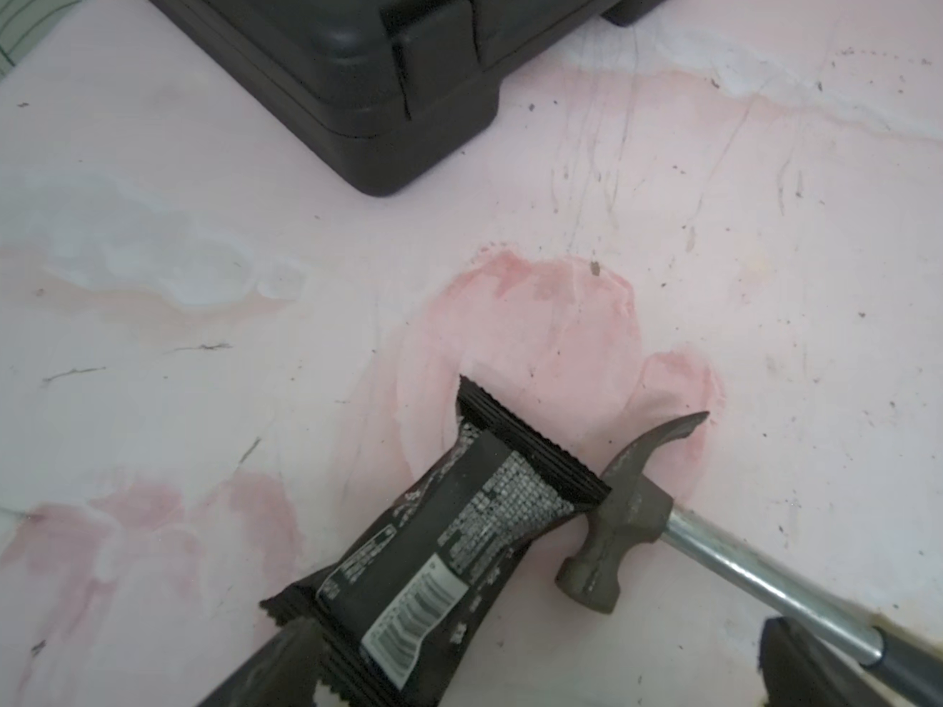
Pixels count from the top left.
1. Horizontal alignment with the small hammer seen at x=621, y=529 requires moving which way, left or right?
Right
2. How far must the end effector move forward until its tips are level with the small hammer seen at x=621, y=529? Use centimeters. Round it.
~4 cm
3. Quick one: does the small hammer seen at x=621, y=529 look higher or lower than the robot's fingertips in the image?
Higher
